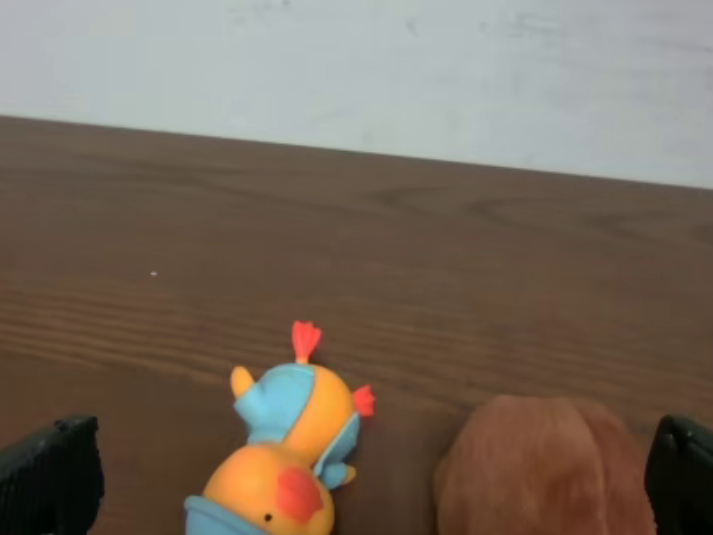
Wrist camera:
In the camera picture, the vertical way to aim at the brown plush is down.
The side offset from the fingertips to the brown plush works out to 2.2 inches to the right.
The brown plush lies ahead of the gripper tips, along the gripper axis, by 2.6 inches.
